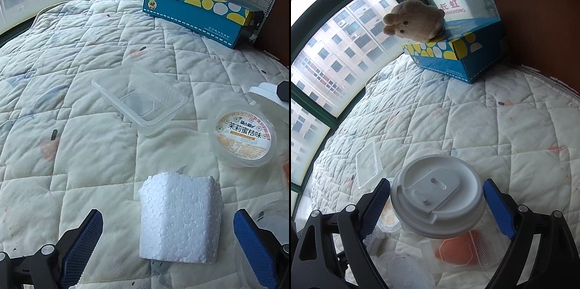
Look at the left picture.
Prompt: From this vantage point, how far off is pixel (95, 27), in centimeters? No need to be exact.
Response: Approx. 31 centimeters

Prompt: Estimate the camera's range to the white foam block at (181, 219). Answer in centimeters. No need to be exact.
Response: Approx. 12 centimeters

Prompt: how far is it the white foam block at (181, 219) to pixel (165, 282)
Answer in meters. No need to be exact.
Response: Approx. 0.06 meters

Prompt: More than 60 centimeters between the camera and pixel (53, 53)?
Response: No

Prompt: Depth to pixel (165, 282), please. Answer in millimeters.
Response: Approx. 113 millimeters

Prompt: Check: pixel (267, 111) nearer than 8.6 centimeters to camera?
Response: No

